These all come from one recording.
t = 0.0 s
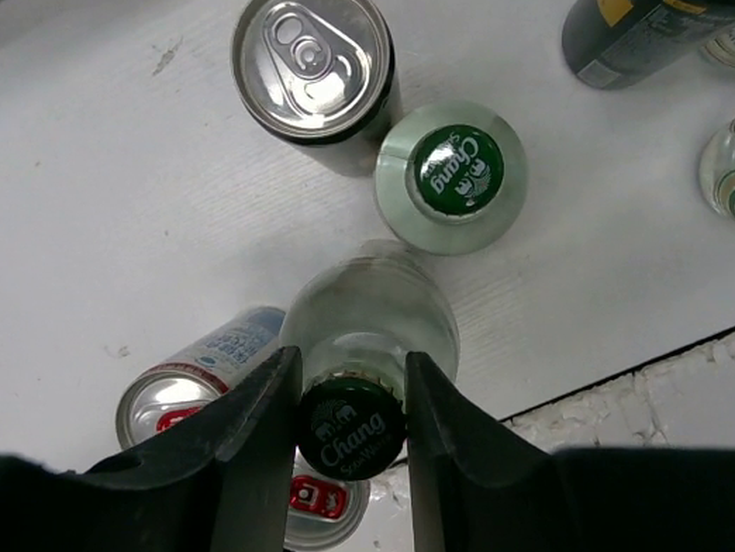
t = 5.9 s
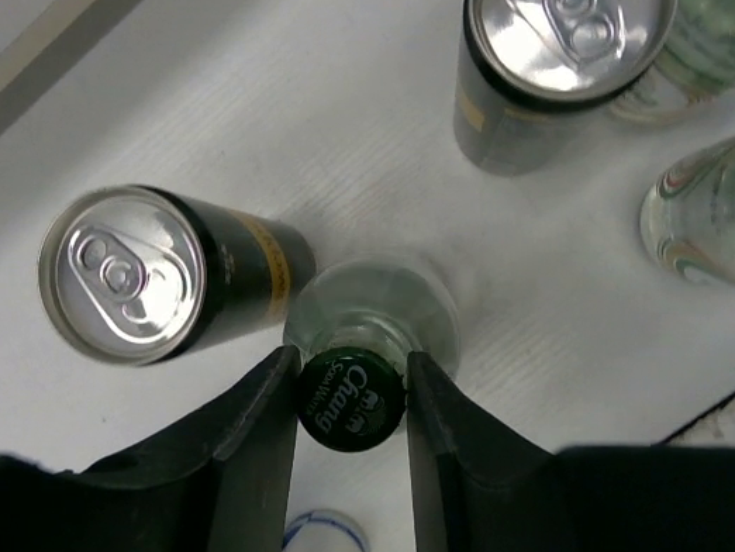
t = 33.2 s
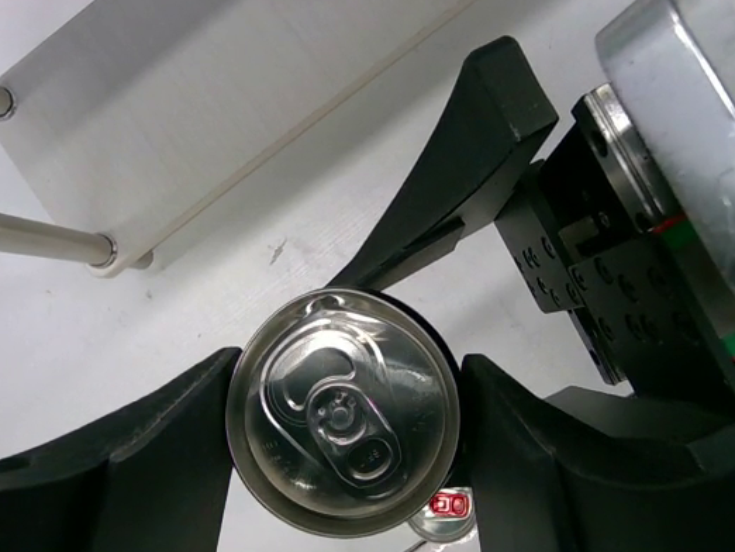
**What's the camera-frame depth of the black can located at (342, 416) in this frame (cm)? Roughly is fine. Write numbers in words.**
twelve centimetres

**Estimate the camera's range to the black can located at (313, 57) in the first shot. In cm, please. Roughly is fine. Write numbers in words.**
nineteen centimetres

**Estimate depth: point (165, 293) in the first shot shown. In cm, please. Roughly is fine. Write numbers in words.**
thirty-five centimetres

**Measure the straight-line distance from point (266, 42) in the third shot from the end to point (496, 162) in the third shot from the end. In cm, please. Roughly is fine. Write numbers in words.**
nine centimetres

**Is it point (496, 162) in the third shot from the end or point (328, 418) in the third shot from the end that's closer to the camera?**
point (328, 418) in the third shot from the end

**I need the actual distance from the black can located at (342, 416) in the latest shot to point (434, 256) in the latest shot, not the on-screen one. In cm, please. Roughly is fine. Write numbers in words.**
eight centimetres

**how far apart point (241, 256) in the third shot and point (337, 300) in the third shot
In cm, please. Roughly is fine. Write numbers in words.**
forty centimetres

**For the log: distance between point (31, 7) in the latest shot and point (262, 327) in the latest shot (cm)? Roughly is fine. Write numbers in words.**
sixty centimetres

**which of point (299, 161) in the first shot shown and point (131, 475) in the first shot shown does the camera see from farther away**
point (299, 161) in the first shot shown

